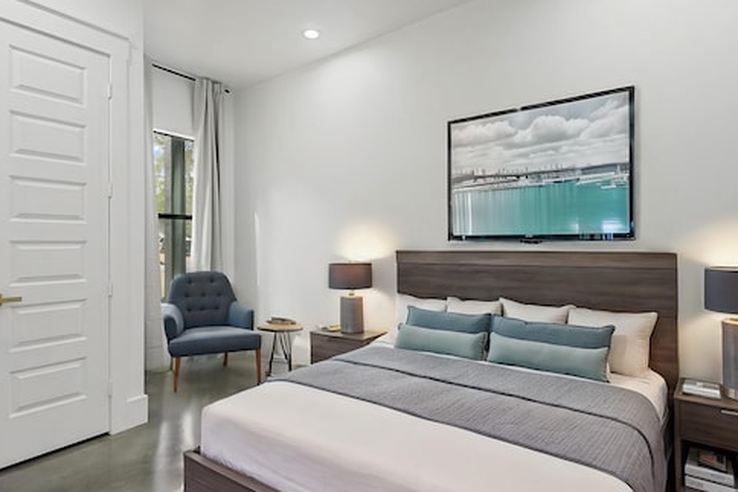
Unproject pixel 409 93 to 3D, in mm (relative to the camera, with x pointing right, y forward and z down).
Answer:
(359, 4035, -1357)

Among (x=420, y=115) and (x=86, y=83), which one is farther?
(x=420, y=115)

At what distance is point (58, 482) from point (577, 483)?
9.15 ft

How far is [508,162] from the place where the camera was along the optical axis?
3.43m

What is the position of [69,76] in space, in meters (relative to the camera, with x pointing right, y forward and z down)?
(-1.99, 3.01, -1.12)

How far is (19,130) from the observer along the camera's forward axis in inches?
110

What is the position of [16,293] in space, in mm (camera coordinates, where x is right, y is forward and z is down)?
(-2157, 2774, 289)

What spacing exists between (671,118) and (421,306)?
6.85ft

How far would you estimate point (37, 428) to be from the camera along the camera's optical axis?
2.88 m

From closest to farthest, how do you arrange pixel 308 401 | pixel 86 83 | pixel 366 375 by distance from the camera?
pixel 308 401 < pixel 366 375 < pixel 86 83

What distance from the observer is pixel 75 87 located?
304 cm

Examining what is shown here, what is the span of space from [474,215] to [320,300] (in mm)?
1964

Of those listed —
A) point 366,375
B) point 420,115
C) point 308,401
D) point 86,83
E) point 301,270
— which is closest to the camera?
point 308,401

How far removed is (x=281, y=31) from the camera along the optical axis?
4.14 metres

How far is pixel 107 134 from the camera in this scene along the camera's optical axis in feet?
10.6

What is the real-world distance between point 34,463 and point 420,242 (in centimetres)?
311

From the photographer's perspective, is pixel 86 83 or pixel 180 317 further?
pixel 180 317

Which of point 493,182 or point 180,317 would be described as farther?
point 180,317

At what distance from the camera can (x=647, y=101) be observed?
288 centimetres

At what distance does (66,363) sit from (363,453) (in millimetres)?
2415

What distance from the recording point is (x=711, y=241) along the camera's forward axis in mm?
2682

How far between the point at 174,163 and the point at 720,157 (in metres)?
5.04

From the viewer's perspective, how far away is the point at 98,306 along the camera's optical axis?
10.5 feet
